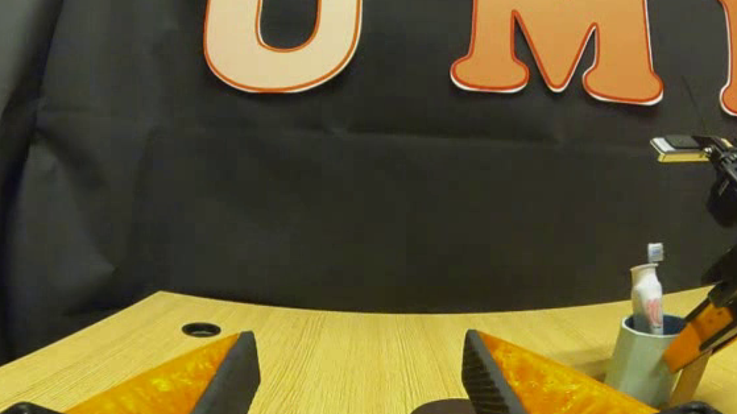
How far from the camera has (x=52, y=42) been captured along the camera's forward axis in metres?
0.504

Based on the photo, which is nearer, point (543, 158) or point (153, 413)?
point (153, 413)

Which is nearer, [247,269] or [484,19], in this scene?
[484,19]

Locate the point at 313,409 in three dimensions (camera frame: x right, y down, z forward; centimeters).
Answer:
(-5.3, 23.4, 38.0)

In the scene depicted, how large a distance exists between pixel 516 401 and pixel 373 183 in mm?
575

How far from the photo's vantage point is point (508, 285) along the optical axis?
0.687 m

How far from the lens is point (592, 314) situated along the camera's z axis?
0.652m

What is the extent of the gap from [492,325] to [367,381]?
289 millimetres

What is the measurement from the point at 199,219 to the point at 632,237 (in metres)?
0.769

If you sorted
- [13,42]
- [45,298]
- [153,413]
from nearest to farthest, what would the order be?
[153,413] < [13,42] < [45,298]

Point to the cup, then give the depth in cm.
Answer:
[642,357], 33.3 cm

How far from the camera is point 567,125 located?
631 mm

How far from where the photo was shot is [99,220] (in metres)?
0.615

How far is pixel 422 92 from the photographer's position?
0.636 metres

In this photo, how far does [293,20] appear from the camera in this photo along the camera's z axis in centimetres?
63.2

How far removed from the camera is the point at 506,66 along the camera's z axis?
0.614 m

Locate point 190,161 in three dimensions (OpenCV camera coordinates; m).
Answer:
(-0.308, -0.083, 0.680)

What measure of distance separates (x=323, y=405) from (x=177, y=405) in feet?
1.110
